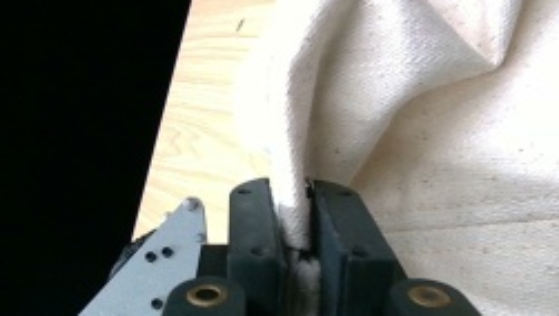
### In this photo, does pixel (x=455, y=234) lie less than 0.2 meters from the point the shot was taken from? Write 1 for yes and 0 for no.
1

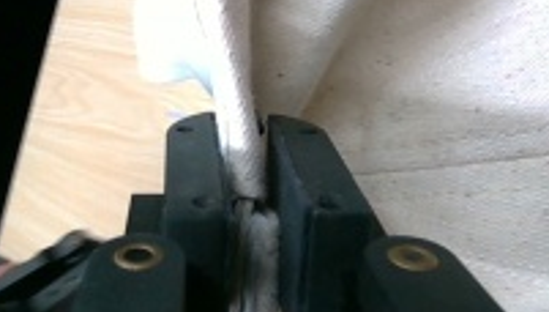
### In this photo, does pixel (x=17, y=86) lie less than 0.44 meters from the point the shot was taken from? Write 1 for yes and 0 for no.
0

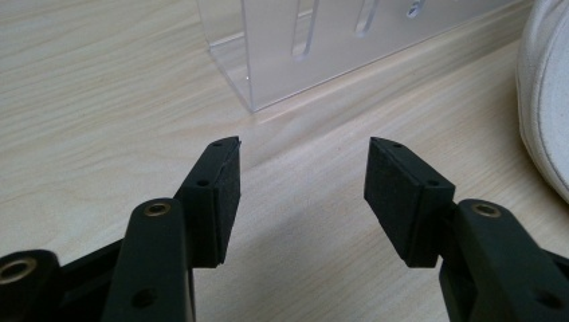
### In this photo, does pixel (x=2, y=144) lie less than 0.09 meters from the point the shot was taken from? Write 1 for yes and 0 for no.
0

